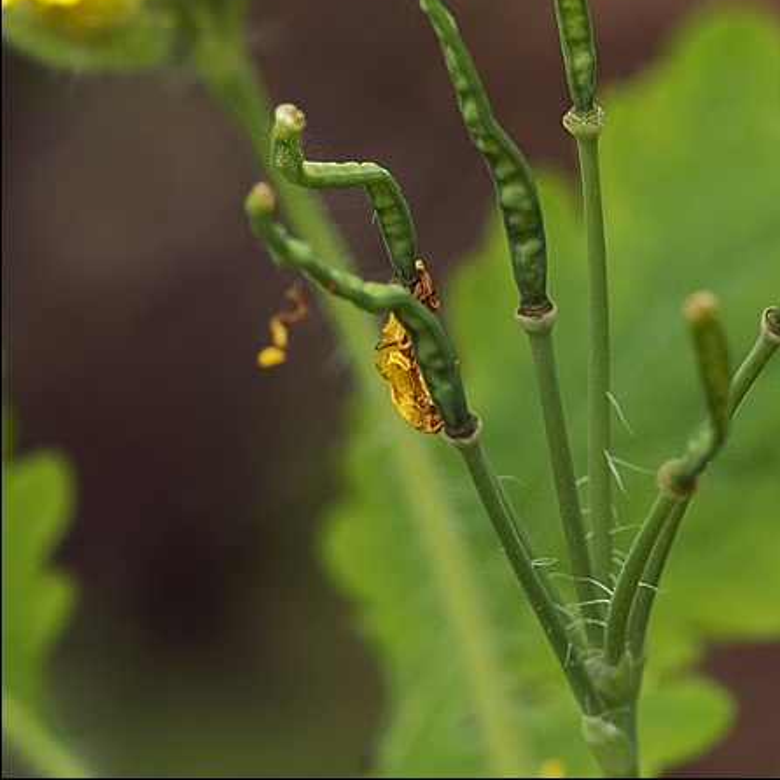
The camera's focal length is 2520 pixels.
Euclidean the plant stem seen at (x=598, y=366)–the dried flower remnant seen at (x=406, y=364) = 0.008 m
depth of the dried flower remnant seen at (x=406, y=364) = 0.095 m
the curved seed pod seen at (x=483, y=123) camera distance = 0.091 m
